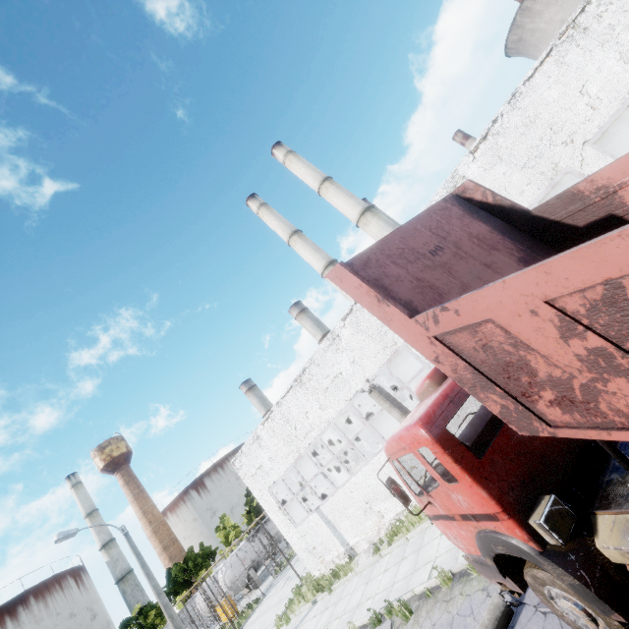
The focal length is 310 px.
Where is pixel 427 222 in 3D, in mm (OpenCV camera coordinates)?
(1721, -1405, 4809)

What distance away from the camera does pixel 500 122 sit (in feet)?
34.6

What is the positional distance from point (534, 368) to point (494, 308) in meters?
0.61

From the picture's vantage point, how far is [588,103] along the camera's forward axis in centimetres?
940

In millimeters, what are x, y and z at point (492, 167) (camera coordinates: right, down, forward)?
(6119, -5041, 10789)

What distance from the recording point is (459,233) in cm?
471

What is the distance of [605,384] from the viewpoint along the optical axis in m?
2.18

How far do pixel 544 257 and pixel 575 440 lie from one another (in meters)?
2.86

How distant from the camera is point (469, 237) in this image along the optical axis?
4.68 meters

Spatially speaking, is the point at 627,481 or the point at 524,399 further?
the point at 627,481

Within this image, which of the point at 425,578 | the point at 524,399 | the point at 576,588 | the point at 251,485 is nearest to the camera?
the point at 524,399

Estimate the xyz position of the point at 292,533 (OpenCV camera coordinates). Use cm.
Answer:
(-123, 1218, 1752)

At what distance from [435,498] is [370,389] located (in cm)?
300

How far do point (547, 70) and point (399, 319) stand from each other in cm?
1179

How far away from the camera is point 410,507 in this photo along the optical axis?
13.8m

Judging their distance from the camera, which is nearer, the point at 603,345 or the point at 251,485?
the point at 603,345

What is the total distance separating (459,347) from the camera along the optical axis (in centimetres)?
303

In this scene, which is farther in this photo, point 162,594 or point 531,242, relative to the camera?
point 162,594

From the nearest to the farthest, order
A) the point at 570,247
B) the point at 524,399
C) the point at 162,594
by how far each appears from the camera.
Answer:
the point at 524,399
the point at 570,247
the point at 162,594

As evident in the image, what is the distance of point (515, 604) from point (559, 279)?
7.21 m

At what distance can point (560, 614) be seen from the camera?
452cm

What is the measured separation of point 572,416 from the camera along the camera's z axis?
2533 millimetres

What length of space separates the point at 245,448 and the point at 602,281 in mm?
19547
